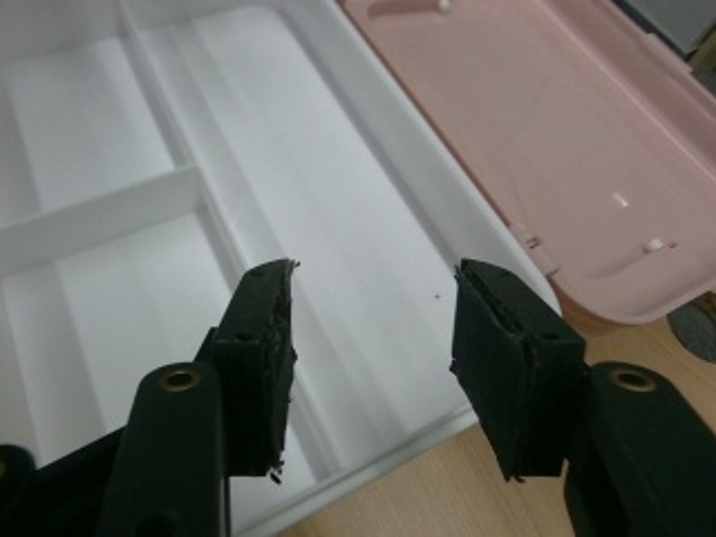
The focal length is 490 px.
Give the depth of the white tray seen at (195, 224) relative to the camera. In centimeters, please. 17.2 centimetres
